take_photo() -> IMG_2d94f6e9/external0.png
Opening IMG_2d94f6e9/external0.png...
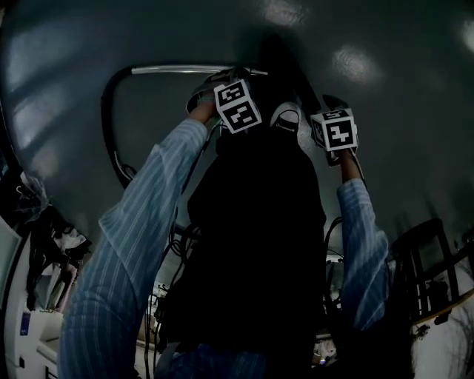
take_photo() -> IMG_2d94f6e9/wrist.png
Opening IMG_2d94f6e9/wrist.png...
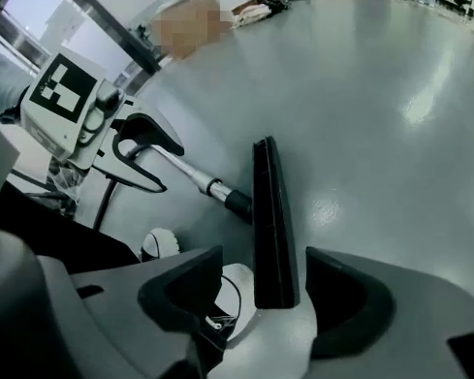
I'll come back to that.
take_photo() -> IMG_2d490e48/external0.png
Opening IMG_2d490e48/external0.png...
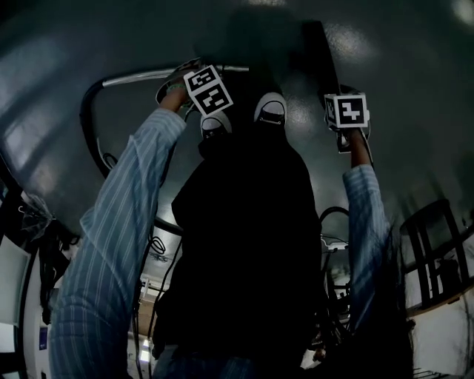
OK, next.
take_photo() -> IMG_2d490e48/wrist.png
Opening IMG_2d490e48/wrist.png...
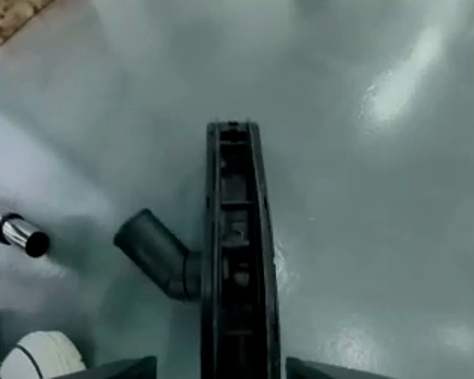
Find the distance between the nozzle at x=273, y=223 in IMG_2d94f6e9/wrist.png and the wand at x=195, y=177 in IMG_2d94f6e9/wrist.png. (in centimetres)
Approx. 24.0 centimetres.
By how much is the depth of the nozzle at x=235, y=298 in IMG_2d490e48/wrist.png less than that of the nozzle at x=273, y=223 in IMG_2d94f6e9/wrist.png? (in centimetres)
6.4 centimetres.
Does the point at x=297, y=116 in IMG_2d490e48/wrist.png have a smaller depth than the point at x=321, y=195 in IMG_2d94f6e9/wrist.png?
No.
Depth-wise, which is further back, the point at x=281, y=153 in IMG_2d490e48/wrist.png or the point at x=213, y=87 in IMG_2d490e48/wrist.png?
The point at x=213, y=87 in IMG_2d490e48/wrist.png.
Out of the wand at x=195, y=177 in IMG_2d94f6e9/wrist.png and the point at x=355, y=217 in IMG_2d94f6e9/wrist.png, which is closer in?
The point at x=355, y=217 in IMG_2d94f6e9/wrist.png.
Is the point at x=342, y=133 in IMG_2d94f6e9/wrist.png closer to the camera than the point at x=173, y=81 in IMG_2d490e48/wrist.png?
Yes.
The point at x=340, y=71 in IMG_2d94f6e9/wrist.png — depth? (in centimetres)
Approx. 27.7 centimetres.
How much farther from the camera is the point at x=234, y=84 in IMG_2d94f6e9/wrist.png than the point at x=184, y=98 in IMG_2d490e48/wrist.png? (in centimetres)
16.6 centimetres.
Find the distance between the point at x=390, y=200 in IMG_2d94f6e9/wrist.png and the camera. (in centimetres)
Approx. 16.3 centimetres.
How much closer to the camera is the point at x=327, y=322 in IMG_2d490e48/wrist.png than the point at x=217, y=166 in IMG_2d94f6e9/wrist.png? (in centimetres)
20.4 centimetres.
